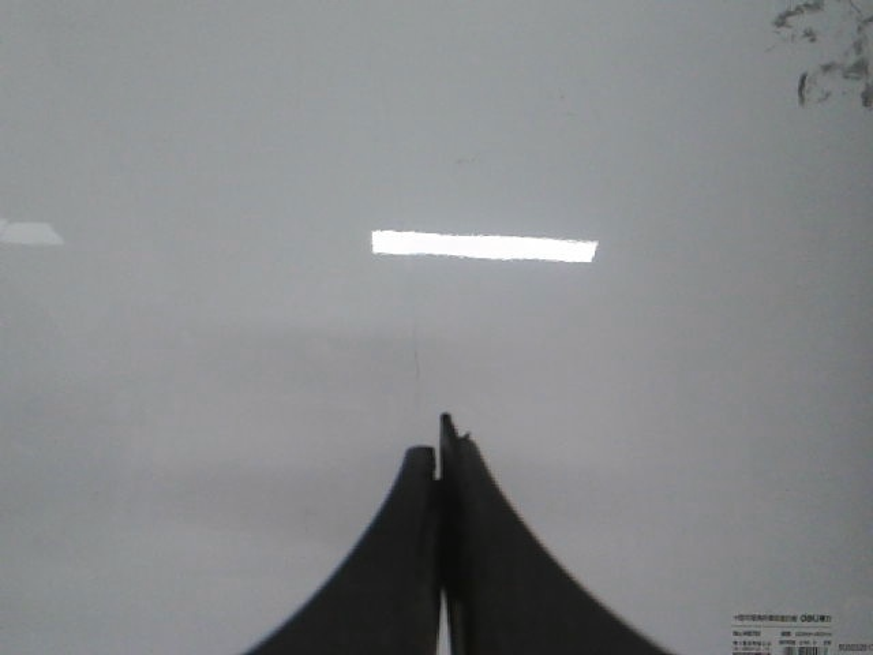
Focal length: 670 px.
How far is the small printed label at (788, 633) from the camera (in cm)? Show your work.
Physical size ≈ 4.5 cm
Endpoints: (731, 633), (834, 633)
Size in pixels = 834 - 731 = 103 px
Depth = focal length × physical size / size in pixels = 670 × 4.5 / 103 = 29.3 cm
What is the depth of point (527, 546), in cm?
8.1
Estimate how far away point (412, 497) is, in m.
0.09
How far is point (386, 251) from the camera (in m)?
0.31
